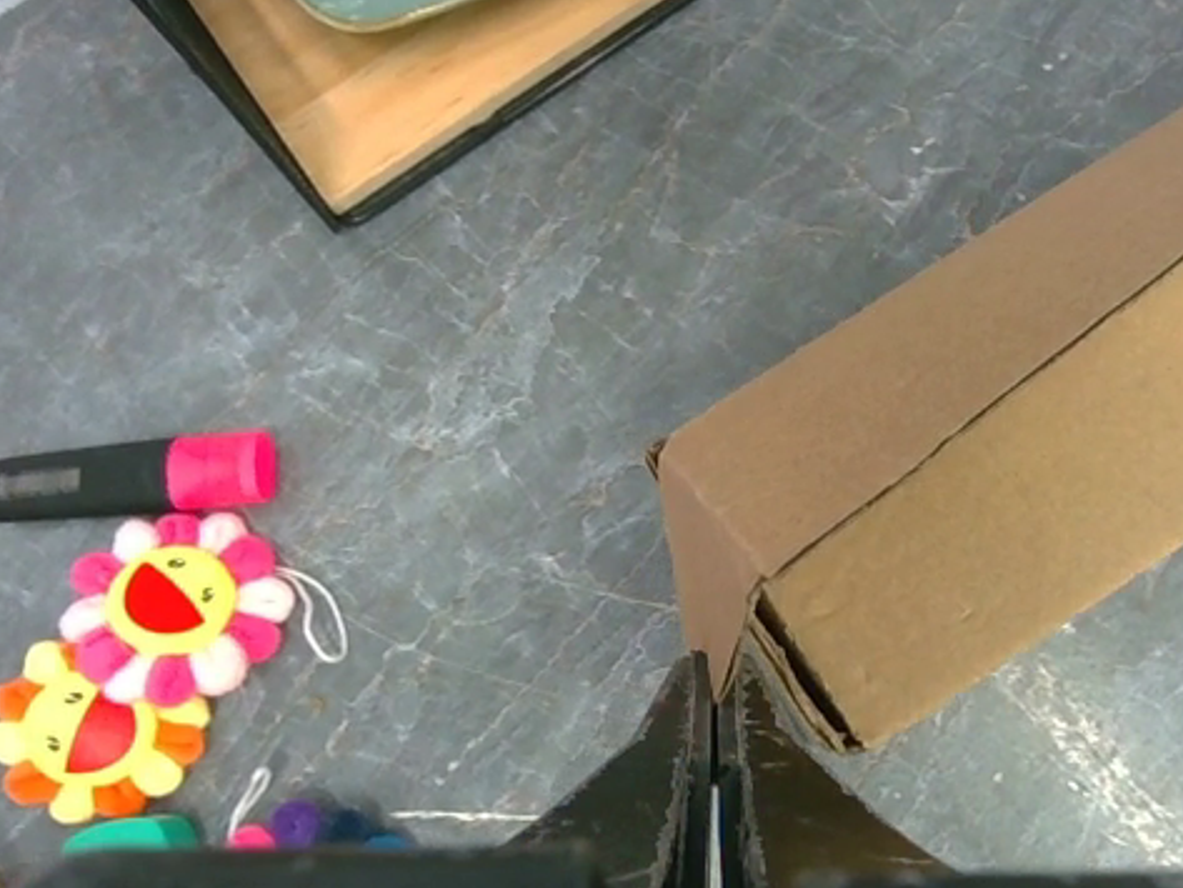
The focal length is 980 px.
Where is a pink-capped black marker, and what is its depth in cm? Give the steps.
Pixel: (218, 471)
Edge pixels: (128, 442), (134, 515)
Apparent size = √((134 - 128)² + (515 - 442)²) = 73 px
Real size ≈ 2.6 cm
Depth = focal length · real size / apparent size = 980 · 2.6 / 73 = 34.9 cm
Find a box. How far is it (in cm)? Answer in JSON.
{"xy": [1174, 328], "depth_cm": 17.0}
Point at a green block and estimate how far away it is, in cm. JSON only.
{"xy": [151, 829], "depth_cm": 31.9}
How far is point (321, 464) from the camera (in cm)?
35.8
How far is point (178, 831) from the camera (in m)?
0.326
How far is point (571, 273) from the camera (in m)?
0.366
